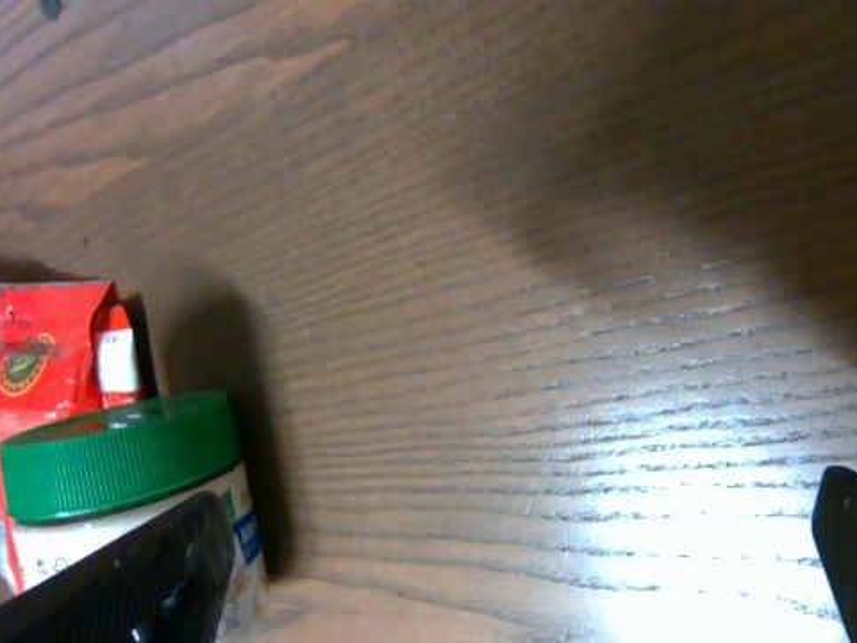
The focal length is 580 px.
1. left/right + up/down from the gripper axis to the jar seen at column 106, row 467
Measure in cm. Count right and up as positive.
[-12, -4]
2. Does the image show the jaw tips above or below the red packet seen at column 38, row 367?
Below
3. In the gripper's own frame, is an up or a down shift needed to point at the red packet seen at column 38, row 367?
down
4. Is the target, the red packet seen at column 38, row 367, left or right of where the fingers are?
left
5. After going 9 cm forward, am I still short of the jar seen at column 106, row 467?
No
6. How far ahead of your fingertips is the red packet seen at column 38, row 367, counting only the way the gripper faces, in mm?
129
